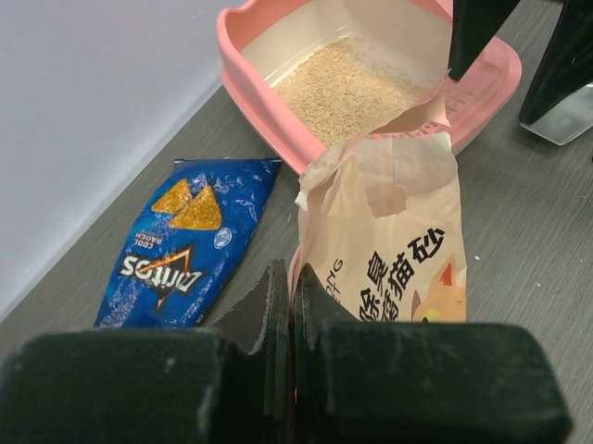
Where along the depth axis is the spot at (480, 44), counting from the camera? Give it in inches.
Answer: Approx. 11.8 in
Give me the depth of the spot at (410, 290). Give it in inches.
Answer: Approx. 9.4 in
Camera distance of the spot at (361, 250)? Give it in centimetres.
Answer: Approx. 19.9 cm
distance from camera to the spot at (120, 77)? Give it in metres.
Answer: Approx. 0.556 m
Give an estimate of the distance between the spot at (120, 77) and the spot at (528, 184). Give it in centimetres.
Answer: Approx. 58.7 cm
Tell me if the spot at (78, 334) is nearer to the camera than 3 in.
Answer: Yes
